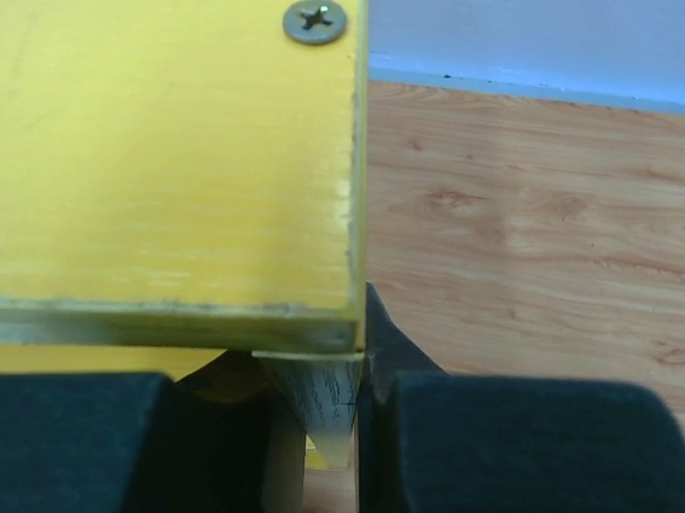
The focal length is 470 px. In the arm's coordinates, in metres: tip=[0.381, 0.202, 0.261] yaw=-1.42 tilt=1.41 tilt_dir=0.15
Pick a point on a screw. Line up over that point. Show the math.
Screw: at (314, 22)
Spot straight below the gripper: (332, 295)
Gap right in the picture ≈ -0.002 m
Gap up in the picture ≈ 0.018 m
Picture right, in the arm's axes = (cos(yaw), sin(yaw)) = (cos(-1.42), sin(-1.42)) = (0.150, -0.989)
Picture up, in the arm's axes = (-sin(yaw), cos(yaw)) = (0.989, 0.150)
Move = gap right × picture right + gap up × picture up = -0.002 × (0.150, -0.989) + 0.018 × (0.989, 0.150) = (0.018, 0.005) m
Goal = tip + move = (0.381, 0.202) + (0.018, 0.005) = (0.399, 0.207) m
Distance to move = √(0.018² + 0.005²) = 0.019 m
Lined up already (within 0.02 m)? 0.019 < 0.02, so yes
